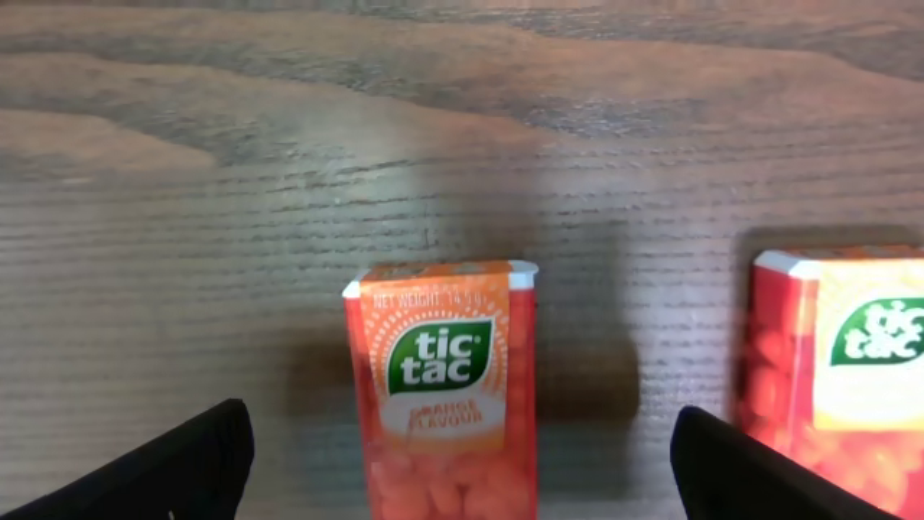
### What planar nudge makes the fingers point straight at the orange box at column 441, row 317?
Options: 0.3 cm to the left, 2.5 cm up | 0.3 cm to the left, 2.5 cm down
0.3 cm to the left, 2.5 cm up

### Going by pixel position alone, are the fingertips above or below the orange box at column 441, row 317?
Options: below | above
below

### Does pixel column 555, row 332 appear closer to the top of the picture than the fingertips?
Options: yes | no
yes

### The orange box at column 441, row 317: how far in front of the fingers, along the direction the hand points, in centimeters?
0.6 cm

